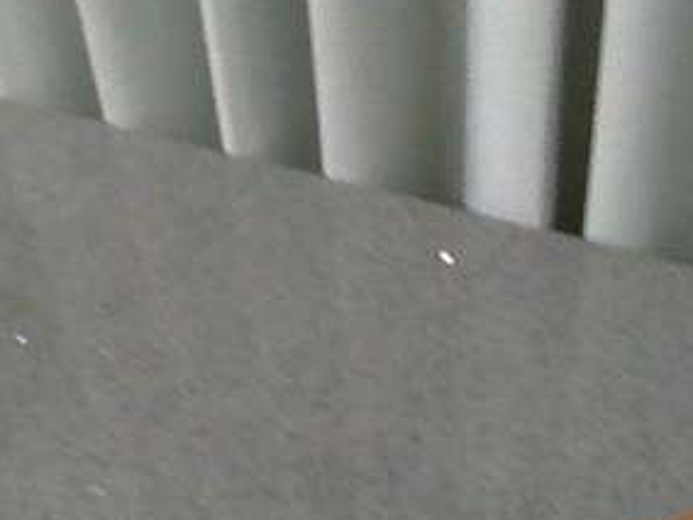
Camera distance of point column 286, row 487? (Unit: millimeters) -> around 428mm
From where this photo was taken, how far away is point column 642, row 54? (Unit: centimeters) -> around 48.7cm
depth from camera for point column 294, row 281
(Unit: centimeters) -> around 54.8cm
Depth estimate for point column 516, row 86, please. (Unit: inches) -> around 21.0in
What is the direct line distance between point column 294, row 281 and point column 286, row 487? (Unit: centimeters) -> around 14.9cm
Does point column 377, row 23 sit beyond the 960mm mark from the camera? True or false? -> false
